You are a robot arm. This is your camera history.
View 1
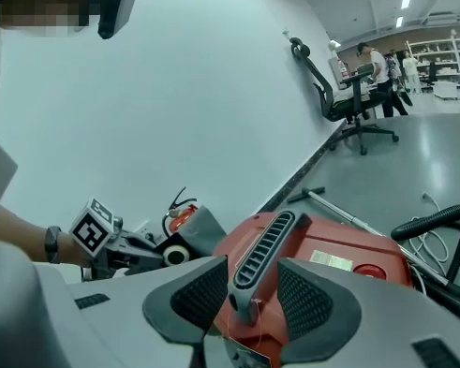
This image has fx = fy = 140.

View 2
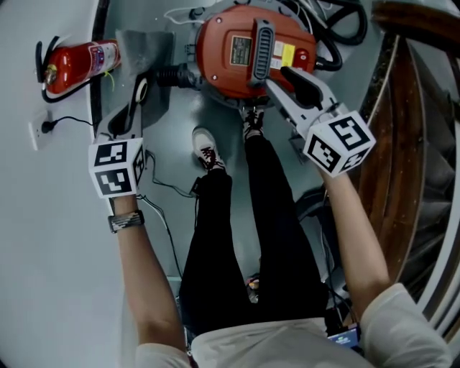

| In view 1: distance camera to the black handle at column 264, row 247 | 14 centimeters |
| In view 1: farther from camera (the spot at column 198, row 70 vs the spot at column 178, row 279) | the spot at column 198, row 70 |
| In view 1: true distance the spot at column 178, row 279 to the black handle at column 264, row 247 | 10 centimeters |
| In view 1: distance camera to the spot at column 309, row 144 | 113 centimeters |
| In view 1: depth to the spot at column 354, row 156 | 92 centimeters |
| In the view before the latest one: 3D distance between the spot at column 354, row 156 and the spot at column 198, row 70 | 131 centimeters |
